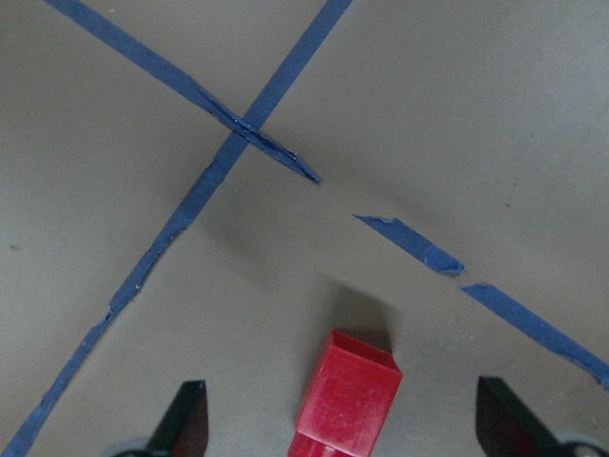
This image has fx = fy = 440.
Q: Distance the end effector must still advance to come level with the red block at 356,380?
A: 12 mm.
